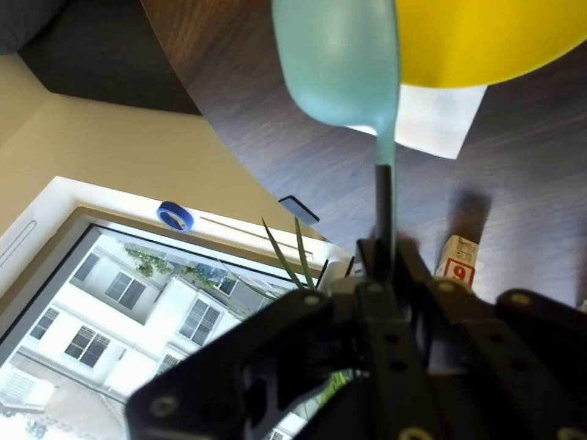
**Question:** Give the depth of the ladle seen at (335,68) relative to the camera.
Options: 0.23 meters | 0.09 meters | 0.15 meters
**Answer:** 0.15 meters

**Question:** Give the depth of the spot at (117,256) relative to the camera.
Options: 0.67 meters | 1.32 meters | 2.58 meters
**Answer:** 2.58 meters

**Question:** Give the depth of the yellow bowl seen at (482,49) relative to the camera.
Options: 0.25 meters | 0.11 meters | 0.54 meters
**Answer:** 0.25 meters

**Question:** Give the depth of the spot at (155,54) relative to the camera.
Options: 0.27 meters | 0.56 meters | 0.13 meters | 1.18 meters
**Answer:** 1.18 meters

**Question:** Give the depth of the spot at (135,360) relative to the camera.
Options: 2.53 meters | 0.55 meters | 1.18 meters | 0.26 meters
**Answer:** 2.53 meters

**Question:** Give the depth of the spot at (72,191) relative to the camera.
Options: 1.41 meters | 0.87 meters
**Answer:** 1.41 meters

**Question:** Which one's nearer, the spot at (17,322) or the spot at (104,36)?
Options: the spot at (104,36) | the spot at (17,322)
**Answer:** the spot at (104,36)

